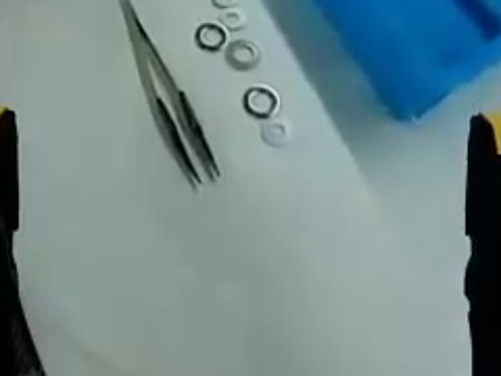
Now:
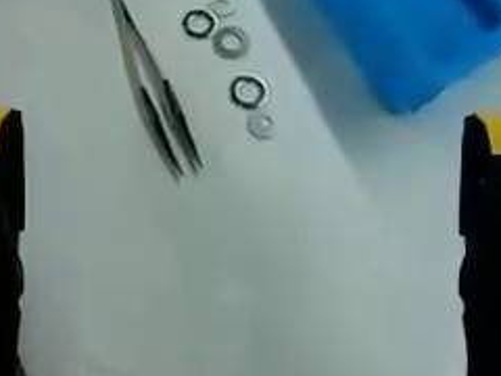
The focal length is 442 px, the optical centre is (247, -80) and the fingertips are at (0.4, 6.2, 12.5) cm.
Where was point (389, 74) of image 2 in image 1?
[395, 82]
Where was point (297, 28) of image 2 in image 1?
[306, 39]
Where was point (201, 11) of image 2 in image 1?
[212, 24]
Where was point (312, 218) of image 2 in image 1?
[324, 221]
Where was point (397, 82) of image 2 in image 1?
[403, 89]
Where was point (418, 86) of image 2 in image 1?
[423, 93]
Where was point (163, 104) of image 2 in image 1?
[179, 115]
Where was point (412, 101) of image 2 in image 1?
[417, 107]
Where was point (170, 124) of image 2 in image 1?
[186, 134]
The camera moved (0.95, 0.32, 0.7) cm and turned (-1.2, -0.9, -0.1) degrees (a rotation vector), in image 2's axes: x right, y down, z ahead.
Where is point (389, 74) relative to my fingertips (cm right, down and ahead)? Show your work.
In image 1: (395, 82)
Lens distortion: too large to triangulate
Depth by eye ≈ 19.3 cm
Right of the camera ≈ 6.7 cm
Down from the camera ≈ 7.3 cm
Offset = (right, down, depth) − fingertips = (6.7, 7.3, 19.3) − (0.4, 6.2, 12.5) = (6.3, 1.1, 6.8) cm
Is that point where the fingertips would close? no
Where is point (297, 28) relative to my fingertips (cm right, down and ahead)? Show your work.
In image 1: (306, 39)
Lens distortion: small
Corrected for the turn = (306, 39) rotated by (1.2, 0.9, 0.1) degrees = (313, 29)
Parallax in x = 313 − 297 = 16 px
Pixels from centre = 313 − 247 = 66 px
Depth = (focal length × move right − pixels from centre × move ahead) ÷ parallax = (442 × 0.95 − 66 × 0.7) ÷ 16 = (419.9 − 46.2) ÷ 16 = 373.7 ÷ 16 = 23.4 cm
Right of the camera = (x − centre x) × depth ÷ focal length = (297 − 247) × 23.4 ÷ 442 = 2.6 cm
Down from the camera = (y − centre y) × depth ÷ focal length = (28 − (-80)) × 23.4 ÷ 442 = 5.7 cm
Offset = (right, down, depth) − fingertips = (2.6, 5.7, 23.4) − (0.4, 6.2, 12.5) = (2.2, -0.5, 10.9) cm
Is that point where the fingertips would close? no
